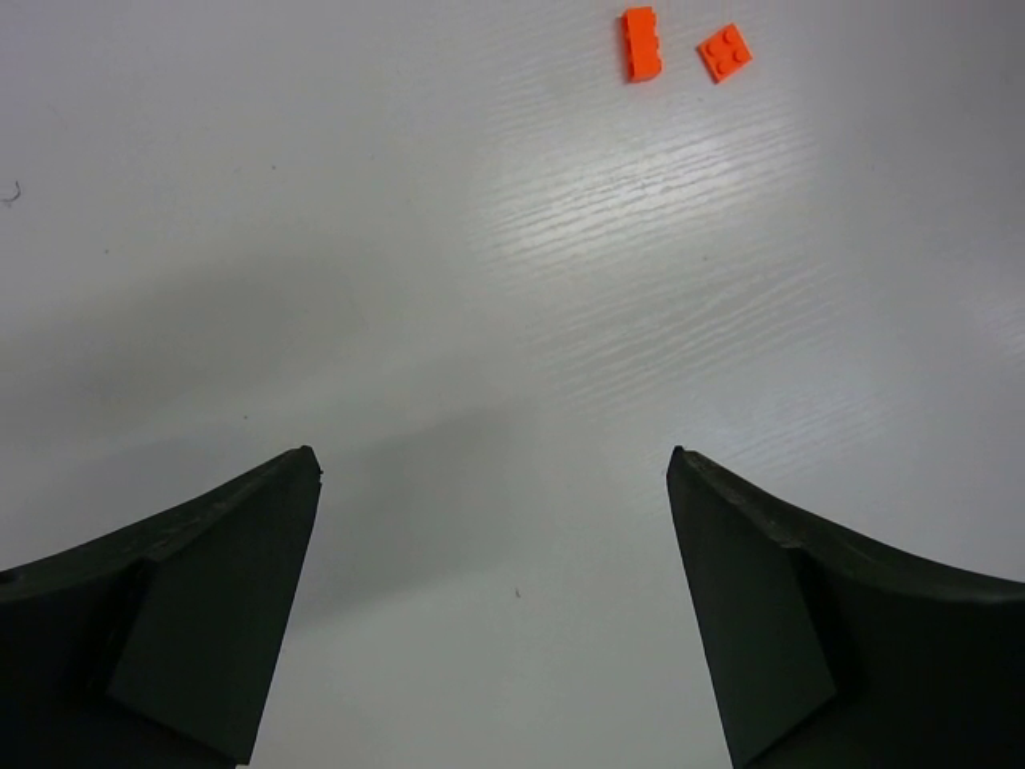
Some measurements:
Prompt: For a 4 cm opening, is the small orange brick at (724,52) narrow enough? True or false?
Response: True.

